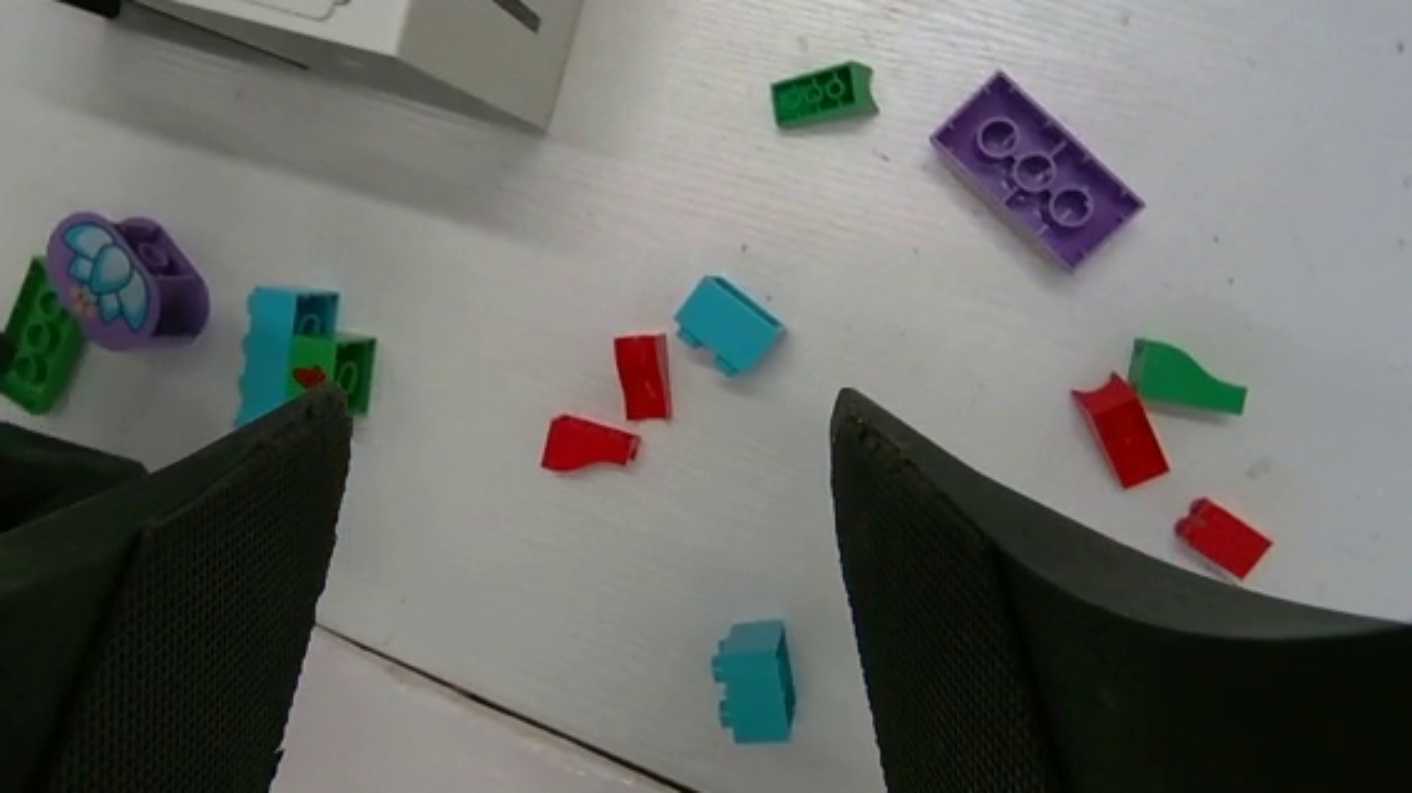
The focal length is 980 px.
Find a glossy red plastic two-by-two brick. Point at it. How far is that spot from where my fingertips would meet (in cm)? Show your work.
Where the fingertips would meet: at (585, 411), depth ~ 14.9 cm
Glossy red plastic two-by-two brick: at (1119, 423), depth ~ 31.7 cm
Forward = object depth - fingertip depth = 31.7 - 14.9 = 16.8 cm
Right of the fingertips ~ 16.8 cm
Down from the fingertips ~ 2.3 cm
Total distance = sqrt(forward**2 + right**2 + down**2) = sqrt(16.8**2 + 16.8**2 + 2.3**2) = 23.9 cm
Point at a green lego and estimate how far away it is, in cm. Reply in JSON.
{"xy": [48, 339], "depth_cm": 42.4}
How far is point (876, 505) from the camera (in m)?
0.120
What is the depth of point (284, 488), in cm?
12.2
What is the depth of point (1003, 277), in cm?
33.9
